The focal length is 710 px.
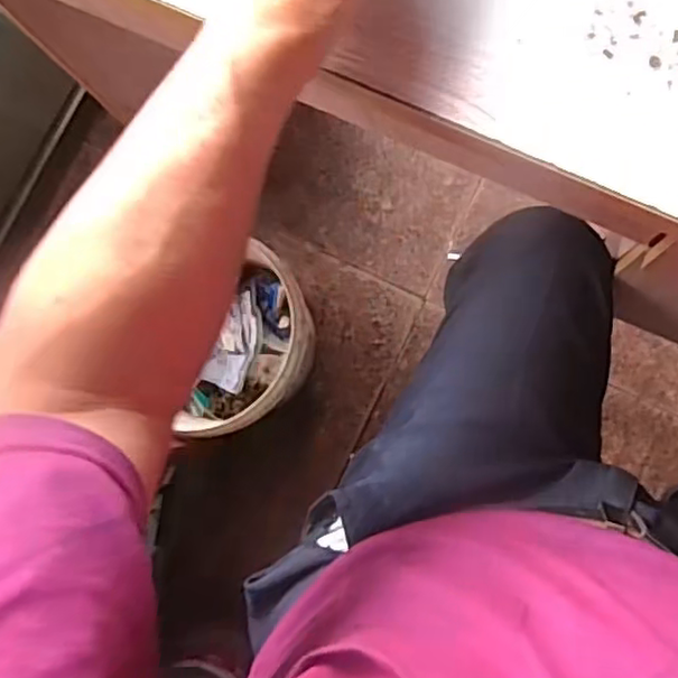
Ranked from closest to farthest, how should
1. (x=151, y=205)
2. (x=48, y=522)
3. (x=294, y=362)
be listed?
(x=48, y=522) → (x=151, y=205) → (x=294, y=362)

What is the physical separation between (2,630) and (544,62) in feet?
1.142

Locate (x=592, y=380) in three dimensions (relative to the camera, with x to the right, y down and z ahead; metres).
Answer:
(0.220, 0.036, 0.594)

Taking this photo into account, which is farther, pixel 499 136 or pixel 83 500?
pixel 499 136

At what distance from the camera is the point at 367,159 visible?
3.832ft

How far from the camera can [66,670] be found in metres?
0.231

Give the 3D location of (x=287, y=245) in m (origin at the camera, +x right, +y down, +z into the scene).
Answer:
(-0.079, -0.152, 1.169)

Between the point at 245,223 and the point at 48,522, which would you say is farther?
the point at 245,223

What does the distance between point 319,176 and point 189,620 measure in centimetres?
69.8

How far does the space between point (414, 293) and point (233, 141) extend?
2.710 feet

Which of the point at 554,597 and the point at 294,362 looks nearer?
the point at 554,597

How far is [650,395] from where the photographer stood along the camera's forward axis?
106.8 cm

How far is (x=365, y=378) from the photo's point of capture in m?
1.139

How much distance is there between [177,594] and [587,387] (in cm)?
72.3

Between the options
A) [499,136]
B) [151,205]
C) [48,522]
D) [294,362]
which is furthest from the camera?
[294,362]

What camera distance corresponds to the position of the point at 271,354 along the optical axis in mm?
1056

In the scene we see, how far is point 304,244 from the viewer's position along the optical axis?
3.846ft

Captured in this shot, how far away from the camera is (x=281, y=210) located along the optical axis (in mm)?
1162

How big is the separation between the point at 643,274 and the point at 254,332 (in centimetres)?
59.9

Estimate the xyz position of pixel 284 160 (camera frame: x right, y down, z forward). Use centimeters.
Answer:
(-8.4, -28.6, 114.9)

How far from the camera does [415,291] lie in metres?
1.138

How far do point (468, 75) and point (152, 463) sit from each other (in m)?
0.255

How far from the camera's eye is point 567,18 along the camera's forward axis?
0.372m
